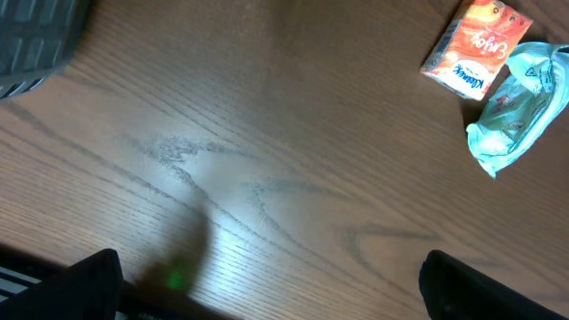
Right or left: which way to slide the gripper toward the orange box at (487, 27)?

right

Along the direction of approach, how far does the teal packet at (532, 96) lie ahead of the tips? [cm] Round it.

19

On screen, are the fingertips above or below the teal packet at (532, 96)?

below

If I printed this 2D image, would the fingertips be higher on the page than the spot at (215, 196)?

no

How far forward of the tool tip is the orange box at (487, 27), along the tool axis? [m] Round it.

0.20

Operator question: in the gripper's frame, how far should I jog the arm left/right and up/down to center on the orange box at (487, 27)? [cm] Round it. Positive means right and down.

18, -6

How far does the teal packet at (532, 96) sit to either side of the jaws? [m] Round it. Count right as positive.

0.23

